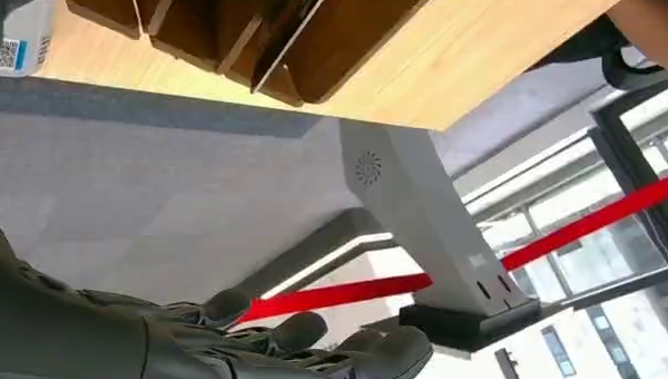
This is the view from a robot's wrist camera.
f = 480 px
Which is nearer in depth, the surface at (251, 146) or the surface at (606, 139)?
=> surface at (251, 146)
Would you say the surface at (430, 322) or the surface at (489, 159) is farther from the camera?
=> surface at (489, 159)
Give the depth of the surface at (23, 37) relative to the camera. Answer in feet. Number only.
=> 0.8
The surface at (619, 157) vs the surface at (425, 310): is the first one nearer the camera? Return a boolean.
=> false
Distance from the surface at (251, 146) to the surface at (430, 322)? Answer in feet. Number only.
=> 4.1
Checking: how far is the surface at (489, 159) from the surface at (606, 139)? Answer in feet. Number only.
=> 2.0
